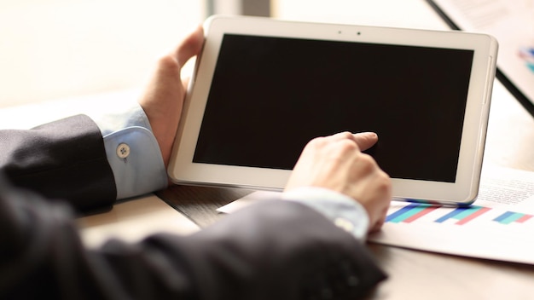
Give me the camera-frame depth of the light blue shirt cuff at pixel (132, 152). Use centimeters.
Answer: The light blue shirt cuff at pixel (132, 152) sits about 78.1 cm away.
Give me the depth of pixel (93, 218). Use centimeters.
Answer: Pixel (93, 218) sits about 73.5 cm away.
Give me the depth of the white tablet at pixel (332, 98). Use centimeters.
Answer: The white tablet at pixel (332, 98) sits about 77.9 cm away.
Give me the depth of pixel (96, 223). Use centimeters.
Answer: Pixel (96, 223) sits about 72.5 cm away.
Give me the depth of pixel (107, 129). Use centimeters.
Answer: Pixel (107, 129) sits about 76.5 cm away.
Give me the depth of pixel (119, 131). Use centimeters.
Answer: Pixel (119, 131) sits about 77.2 cm away.
